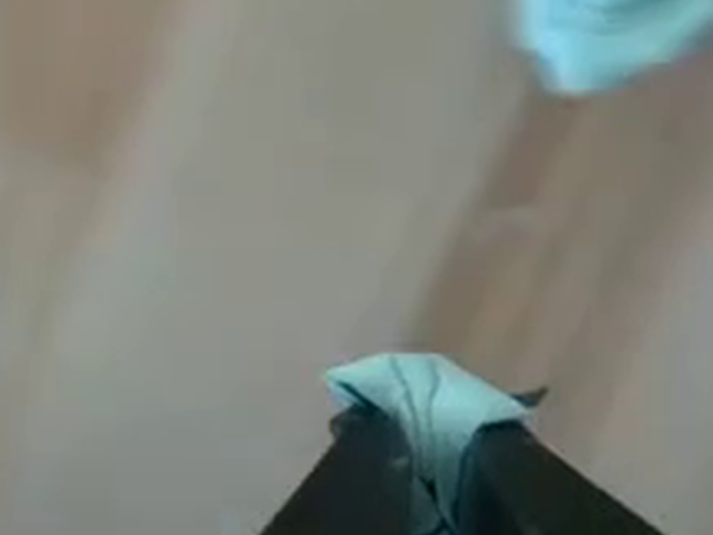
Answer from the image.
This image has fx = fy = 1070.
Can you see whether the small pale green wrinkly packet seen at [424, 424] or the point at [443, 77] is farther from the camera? the point at [443, 77]
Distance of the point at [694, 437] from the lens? 15.1 centimeters
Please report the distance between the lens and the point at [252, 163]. 13.6 centimeters
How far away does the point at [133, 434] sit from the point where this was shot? 14.7 centimeters
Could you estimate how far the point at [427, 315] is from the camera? 14.3 centimeters
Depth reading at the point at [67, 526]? 15.0 centimeters
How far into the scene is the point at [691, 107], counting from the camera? 13.7 centimeters
